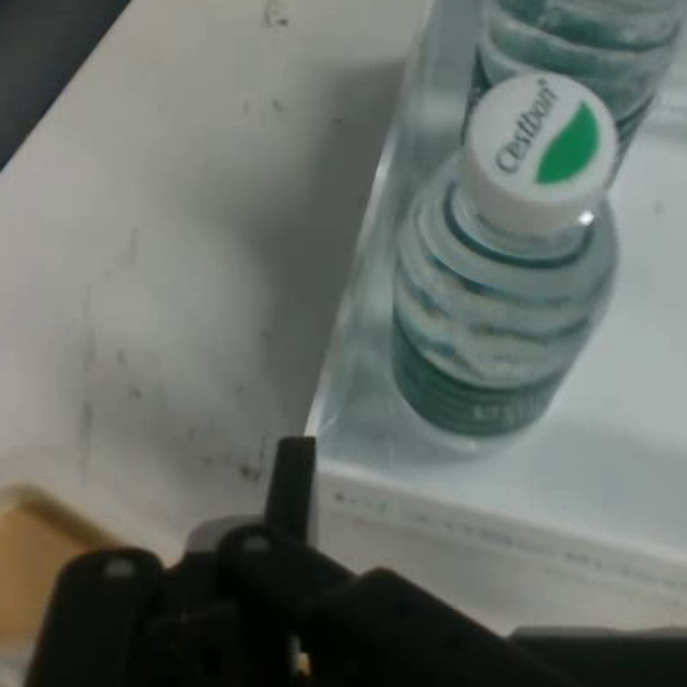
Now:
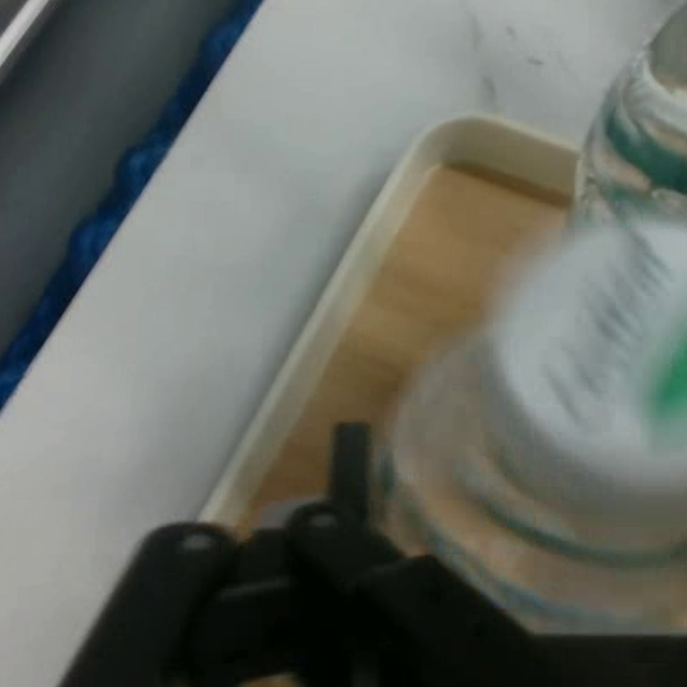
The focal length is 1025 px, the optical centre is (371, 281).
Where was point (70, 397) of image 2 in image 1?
out of view
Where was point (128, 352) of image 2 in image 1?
out of view
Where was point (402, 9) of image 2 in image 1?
[36, 321]
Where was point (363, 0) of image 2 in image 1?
[1, 308]
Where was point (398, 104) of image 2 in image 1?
[8, 428]
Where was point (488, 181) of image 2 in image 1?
[67, 525]
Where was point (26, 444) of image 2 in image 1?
out of view
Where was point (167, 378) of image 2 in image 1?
out of view
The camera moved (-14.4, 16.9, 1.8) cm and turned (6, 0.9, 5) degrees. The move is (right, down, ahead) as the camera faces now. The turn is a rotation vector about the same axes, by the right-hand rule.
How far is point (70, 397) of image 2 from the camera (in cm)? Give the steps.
In image 1: out of view, so can't triangulate
Depth ≈ 31.4 cm
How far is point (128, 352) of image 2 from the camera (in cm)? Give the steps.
In image 1: out of view, so can't triangulate
Depth ≈ 32.0 cm
